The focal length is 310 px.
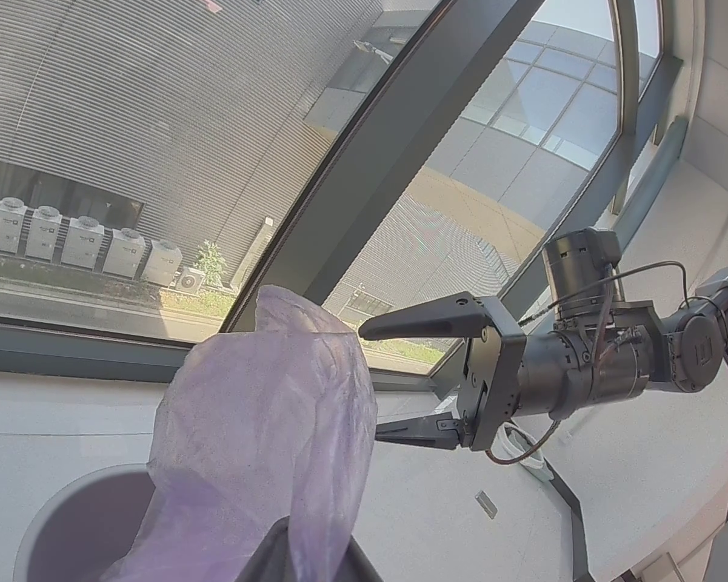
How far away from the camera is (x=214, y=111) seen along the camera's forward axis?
49.0cm

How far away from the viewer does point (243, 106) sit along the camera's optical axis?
0.517 meters

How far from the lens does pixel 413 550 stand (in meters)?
0.624

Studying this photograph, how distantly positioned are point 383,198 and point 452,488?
3.351ft

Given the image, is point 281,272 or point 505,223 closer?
point 281,272

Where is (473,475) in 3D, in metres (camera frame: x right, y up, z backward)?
(0.519, -0.780, -1.232)

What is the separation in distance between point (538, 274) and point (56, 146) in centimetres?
198.9

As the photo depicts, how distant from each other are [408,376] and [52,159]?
1607 mm

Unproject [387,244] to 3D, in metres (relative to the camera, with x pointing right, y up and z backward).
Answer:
(0.071, 0.139, -0.964)

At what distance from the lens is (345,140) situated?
2.071ft

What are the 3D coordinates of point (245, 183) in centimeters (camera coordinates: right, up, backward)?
(-22.6, 22.0, -59.4)

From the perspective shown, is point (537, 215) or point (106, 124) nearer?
point (106, 124)

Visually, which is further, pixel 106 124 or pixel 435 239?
pixel 435 239

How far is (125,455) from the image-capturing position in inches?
14.81

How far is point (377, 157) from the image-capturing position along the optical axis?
57.8 cm

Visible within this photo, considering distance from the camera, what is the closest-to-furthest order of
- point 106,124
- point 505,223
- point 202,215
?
point 106,124 → point 202,215 → point 505,223

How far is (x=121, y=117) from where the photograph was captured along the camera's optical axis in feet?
1.285

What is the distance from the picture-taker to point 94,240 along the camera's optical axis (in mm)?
445

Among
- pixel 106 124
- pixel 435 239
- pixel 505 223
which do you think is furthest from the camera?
pixel 505 223

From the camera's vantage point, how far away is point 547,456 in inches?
85.65

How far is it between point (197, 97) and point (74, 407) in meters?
0.582

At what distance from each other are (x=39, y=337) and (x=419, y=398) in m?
1.571

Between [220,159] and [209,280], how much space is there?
260 mm
